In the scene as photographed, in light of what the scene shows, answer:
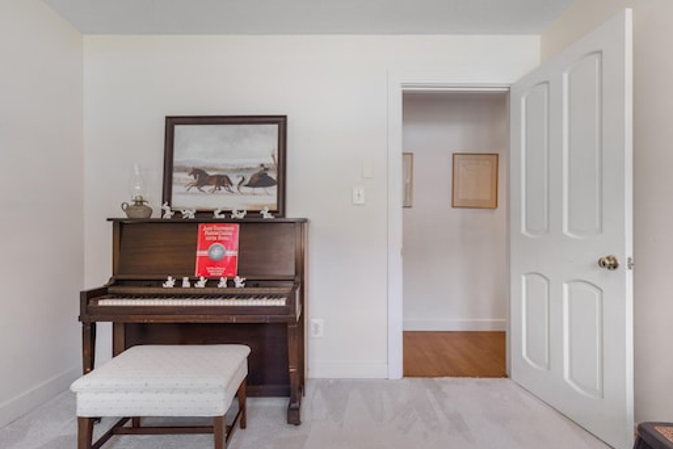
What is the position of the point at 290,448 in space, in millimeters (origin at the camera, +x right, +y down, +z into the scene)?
(-212, 1030, 1522)

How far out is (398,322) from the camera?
228cm

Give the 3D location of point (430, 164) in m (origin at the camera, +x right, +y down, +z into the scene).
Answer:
(0.96, -0.60, 3.51)

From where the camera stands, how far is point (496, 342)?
10.3ft

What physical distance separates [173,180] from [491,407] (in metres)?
2.38

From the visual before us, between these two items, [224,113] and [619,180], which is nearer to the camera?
[619,180]

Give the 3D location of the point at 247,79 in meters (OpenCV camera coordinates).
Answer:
(-0.60, -0.98, 2.34)

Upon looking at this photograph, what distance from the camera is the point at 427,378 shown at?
7.46 feet

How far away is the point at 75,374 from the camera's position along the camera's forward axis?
7.07ft

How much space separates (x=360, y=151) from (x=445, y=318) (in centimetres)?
208

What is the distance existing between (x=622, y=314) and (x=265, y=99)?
2291 millimetres

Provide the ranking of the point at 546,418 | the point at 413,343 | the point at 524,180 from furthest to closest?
the point at 413,343 → the point at 524,180 → the point at 546,418

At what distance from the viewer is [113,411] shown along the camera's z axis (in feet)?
4.13

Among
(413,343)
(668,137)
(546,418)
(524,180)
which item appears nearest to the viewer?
(668,137)

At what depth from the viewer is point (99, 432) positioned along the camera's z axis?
1655 mm

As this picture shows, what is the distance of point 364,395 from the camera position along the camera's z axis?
2019mm

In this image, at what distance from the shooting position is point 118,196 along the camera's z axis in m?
2.30

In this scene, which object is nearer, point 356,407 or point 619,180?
point 619,180

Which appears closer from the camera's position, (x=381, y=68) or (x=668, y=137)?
(x=668, y=137)

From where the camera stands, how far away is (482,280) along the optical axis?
3.47 m

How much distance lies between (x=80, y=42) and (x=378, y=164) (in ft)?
7.08

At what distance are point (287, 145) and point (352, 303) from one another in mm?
1160

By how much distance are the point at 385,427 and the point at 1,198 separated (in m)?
2.28
